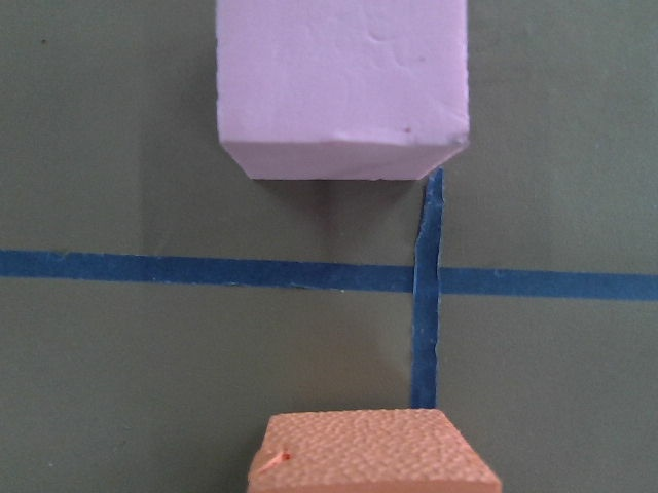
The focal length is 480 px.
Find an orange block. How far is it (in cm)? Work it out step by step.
Pixel: (374, 452)
Opposite edges: (258, 450), (474, 450)
Size in the image = 474 - 258 = 216 px
True size: about 5.9 cm
Depth = focal length * true size / size in the image = 480 * 5.9 / 216 = 13.1 cm
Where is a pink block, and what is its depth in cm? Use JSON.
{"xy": [345, 83], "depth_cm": 11.8}
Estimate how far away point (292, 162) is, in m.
0.144
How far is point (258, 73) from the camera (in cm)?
11.7
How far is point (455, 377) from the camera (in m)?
0.178
